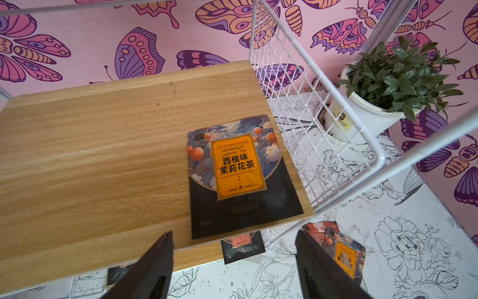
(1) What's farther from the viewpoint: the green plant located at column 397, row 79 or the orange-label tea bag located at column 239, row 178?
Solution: Looks like the green plant.
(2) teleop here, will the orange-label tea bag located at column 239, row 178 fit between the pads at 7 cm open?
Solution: yes
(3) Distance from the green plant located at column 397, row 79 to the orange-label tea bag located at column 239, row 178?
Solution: I'd say 0.364 m.
